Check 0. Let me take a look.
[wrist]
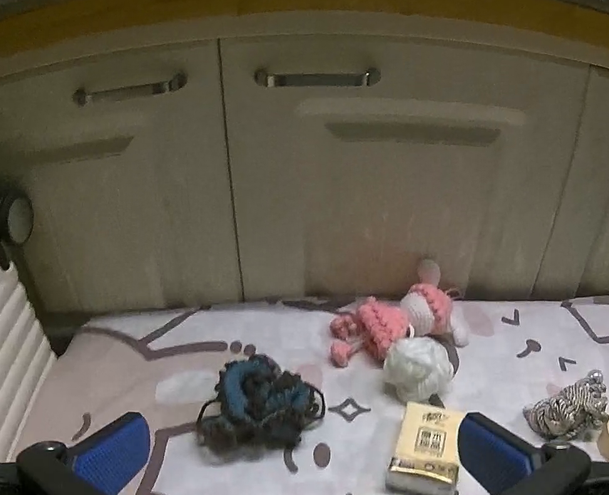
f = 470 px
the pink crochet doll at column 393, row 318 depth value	0.439 m
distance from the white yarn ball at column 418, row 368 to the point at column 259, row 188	0.221 m
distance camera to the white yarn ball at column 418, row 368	0.380 m
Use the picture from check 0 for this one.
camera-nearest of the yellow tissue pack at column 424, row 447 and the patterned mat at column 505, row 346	The yellow tissue pack
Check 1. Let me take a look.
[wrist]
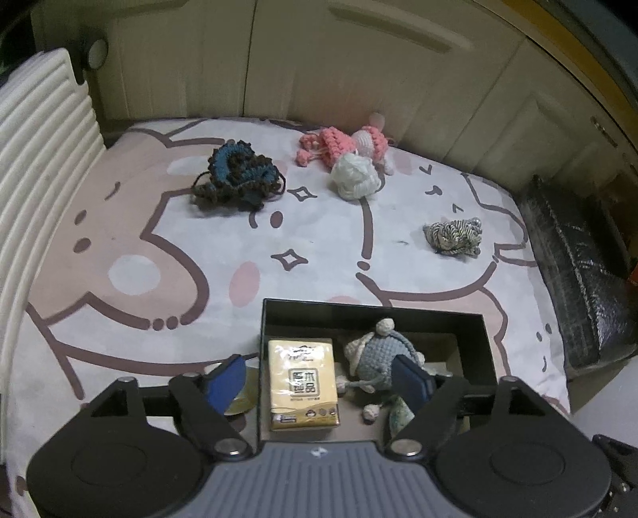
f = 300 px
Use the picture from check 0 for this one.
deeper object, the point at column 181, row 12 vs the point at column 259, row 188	The point at column 259, row 188
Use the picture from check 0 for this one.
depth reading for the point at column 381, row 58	0.375 m
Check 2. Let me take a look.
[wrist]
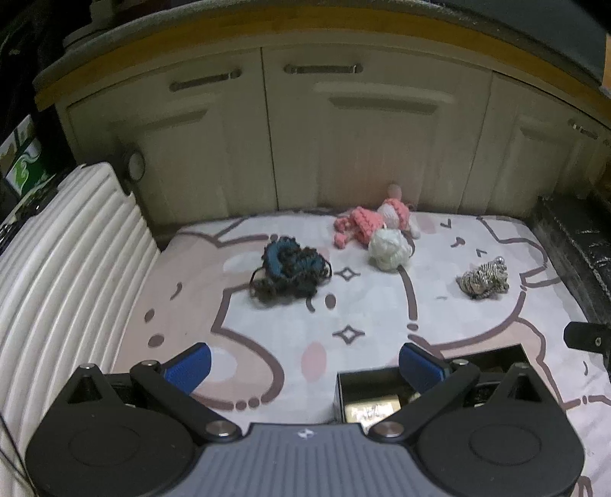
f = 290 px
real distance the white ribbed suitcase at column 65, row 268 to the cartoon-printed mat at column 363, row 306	0.365 m
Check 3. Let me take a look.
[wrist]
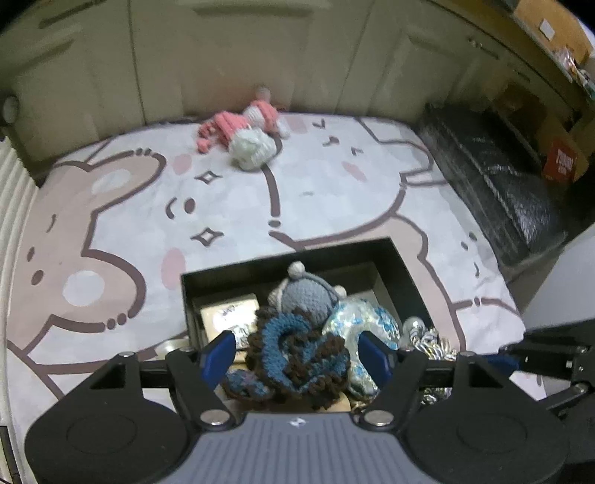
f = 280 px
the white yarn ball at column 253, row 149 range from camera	0.334 m
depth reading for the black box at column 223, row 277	0.232 m
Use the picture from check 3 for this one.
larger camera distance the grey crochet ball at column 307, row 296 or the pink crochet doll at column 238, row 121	The pink crochet doll
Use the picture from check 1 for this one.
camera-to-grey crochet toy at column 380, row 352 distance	0.225 m
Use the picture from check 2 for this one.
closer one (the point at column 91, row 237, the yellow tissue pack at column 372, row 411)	The yellow tissue pack at column 372, row 411
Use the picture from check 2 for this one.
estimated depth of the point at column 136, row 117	0.334 m
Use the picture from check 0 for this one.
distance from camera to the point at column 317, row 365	0.439 m
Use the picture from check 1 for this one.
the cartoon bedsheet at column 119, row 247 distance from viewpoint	0.269 m
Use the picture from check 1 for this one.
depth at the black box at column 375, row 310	0.226 m
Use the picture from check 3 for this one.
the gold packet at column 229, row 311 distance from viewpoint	0.237 m
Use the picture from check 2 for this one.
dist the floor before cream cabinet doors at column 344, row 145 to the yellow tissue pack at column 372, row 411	0.366 m
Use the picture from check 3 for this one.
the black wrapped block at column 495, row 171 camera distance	0.379 m
